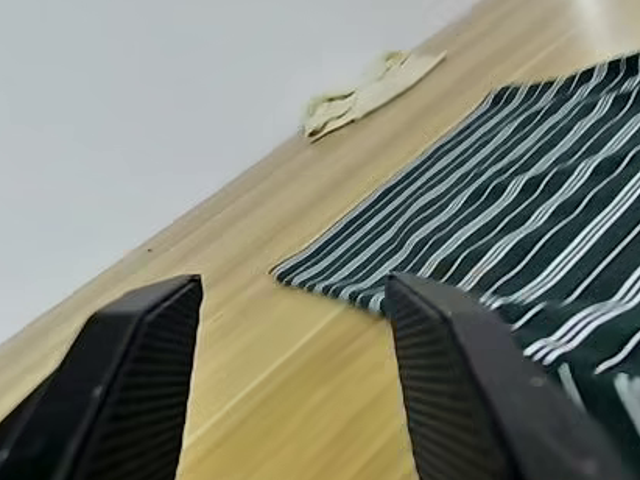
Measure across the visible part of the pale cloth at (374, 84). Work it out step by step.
True size ~ 19.8 cm
Endpoints: (304, 129), (422, 55)
Size in the image = sqrt((422 - 304)**2 + (129 - 55)**2) = 139 px
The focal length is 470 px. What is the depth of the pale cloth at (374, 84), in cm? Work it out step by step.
Depth = focal length * true size / size in the image = 470 * 19.8 / 139 = 66.9 cm
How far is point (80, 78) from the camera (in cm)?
60.0
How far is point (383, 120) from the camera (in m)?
0.55
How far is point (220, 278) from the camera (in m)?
0.42
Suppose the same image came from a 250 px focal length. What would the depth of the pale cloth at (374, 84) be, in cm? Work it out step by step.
Depth = focal length * true size / size in the image = 250 * 19.8 / 139 = 35.6 cm
